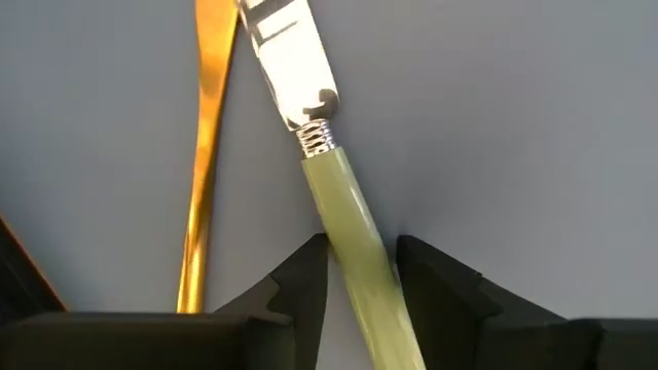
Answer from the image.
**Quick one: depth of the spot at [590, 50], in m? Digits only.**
0.089

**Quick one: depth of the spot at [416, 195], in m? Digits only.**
0.104

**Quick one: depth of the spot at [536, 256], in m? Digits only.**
0.104

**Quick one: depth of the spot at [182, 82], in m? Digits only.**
0.102

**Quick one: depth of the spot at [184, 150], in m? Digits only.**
0.107

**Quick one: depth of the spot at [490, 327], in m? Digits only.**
0.056

